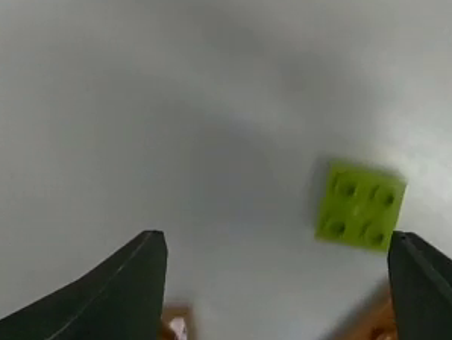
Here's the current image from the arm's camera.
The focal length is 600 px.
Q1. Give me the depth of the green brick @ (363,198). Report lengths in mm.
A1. 244

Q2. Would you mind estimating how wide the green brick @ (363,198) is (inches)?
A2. 1.2

